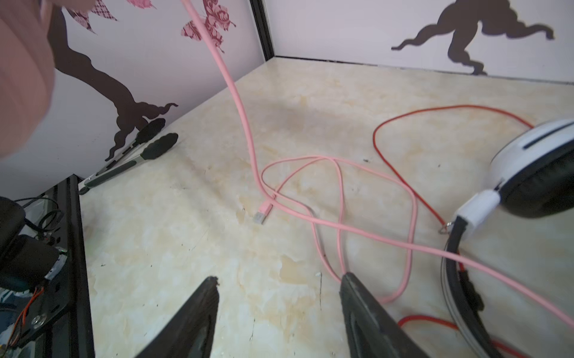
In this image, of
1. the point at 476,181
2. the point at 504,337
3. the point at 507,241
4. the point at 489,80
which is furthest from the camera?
the point at 489,80

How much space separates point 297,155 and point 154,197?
11.33 inches

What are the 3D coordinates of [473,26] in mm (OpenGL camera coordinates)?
(380, 261, -390)

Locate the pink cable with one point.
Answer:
(342,192)

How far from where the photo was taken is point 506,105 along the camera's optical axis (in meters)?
0.32

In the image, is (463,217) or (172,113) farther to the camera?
(172,113)

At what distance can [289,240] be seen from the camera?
10.39 inches

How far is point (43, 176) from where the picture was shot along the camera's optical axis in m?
0.51

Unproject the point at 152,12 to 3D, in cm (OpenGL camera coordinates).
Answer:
(-33.7, 39.7, -54.0)

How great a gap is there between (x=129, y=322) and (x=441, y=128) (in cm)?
51.2

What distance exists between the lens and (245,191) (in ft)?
1.13

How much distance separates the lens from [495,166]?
8.07 inches

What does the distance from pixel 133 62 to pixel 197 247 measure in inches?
21.12

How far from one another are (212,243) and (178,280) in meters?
0.06

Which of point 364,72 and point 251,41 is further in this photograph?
point 251,41

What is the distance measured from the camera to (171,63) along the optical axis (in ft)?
2.00

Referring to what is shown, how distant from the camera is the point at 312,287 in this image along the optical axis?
0.22m

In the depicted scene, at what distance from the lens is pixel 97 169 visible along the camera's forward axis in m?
0.58
